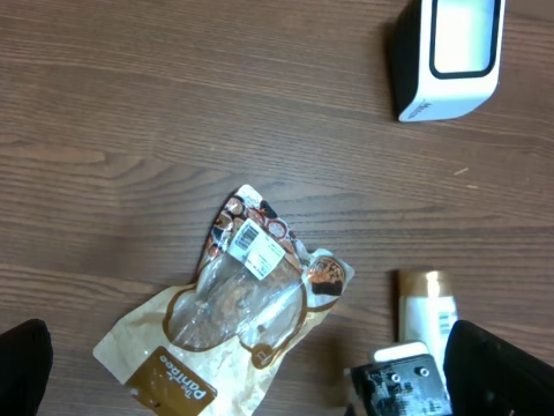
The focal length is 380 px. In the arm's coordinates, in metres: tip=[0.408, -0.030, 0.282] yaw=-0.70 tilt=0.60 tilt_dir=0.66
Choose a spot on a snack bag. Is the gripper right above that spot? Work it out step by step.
Snack bag: pixel (241, 312)
Where the gripper would land: (201, 280)
Gap right in the image: about 0.039 m
Gap up in the image: about -0.029 m
Image right, in the arm's axes = (cos(yaw), sin(yaw)) = (cos(-0.70), sin(-0.70)) = (0.765, -0.644)
Image up, in the arm's axes = (-sin(yaw), cos(yaw)) = (0.644, 0.765)
Move = gap right * image right + gap up * image up = 0.039 * (0.765, -0.644) + (-0.029) * (0.644, 0.765) = (0.011, -0.047) m
Goal = tip + move = (0.408, -0.030) + (0.011, -0.047) = (0.419, -0.077) m
Distance to move = sqrt(0.011^2 + (-0.047)^2) = 0.048 m
Lined up (within 0.02 m)? 0.048 >= 0.02, so no
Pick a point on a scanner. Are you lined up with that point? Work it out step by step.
Scanner: pixel (449, 52)
Where the gripper would land: (201, 280)
Gap right in the image: about 0.233 m
Gap up in the image: about 0.223 m
Image right, in the arm's axes = (cos(yaw), sin(yaw)) = (cos(-0.70), sin(-0.70)) = (0.765, -0.644)
Image up, in the arm's axes = (-sin(yaw), cos(yaw)) = (0.644, 0.765)
Move = gap right * image right + gap up * image up = 0.233 * (0.765, -0.644) + 0.223 * (0.644, 0.765) = (0.322, 0.021) m
Goal = tip + move = (0.408, -0.030) + (0.322, 0.021) = (0.730, -0.009) m
Distance to move = sqrt(0.322^2 + 0.021^2) = 0.323 m
Lined up (within 0.02 m)? 0.323 >= 0.02, so no
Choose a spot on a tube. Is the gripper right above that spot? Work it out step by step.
Tube: pixel (426, 303)
Where the gripper would land: (201, 280)
Gap right in the image: about 0.223 m
Gap up in the image: about -0.020 m
Image right, in the arm's axes = (cos(yaw), sin(yaw)) = (cos(-0.70), sin(-0.70)) = (0.765, -0.644)
Image up, in the arm's axes = (-sin(yaw), cos(yaw)) = (0.644, 0.765)
Move = gap right * image right + gap up * image up = 0.223 * (0.765, -0.644) + (-0.020) * (0.644, 0.765) = (0.158, -0.159) m
Goal = tip + move = (0.408, -0.030) + (0.158, -0.159) = (0.566, -0.189) m
Distance to move = sqrt(0.158^2 + (-0.159)^2) = 0.224 m
Lined up (within 0.02 m)? 0.224 >= 0.02, so no
